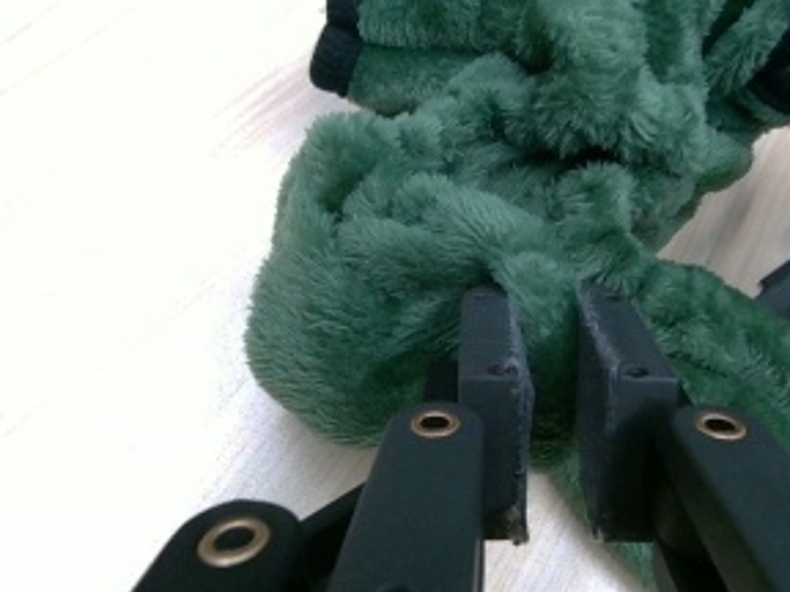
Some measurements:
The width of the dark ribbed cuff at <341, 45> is 12 mm.
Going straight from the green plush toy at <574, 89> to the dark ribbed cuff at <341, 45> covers 69 mm.
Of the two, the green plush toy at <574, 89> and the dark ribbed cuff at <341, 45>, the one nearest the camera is the green plush toy.
